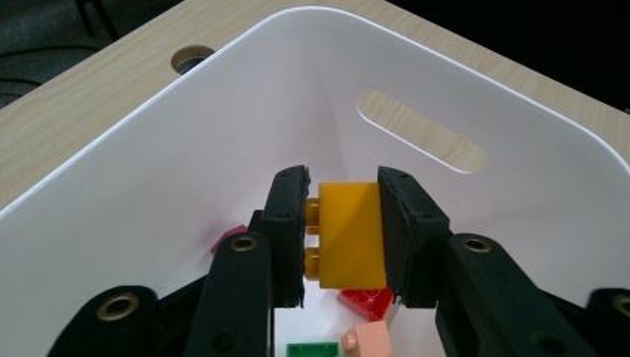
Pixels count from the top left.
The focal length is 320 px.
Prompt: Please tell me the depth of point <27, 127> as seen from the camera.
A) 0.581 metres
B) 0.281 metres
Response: B

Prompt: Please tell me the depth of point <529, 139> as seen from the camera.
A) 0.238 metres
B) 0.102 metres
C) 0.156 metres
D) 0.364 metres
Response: C

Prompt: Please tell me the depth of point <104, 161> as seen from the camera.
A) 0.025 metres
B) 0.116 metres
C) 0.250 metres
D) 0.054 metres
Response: B

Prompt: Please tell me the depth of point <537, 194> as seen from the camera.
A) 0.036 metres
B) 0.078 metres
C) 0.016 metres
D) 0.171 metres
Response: D

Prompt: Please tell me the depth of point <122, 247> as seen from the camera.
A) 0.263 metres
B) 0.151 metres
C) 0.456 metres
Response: B

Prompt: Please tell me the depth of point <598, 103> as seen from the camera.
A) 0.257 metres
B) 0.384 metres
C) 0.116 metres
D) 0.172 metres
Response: B

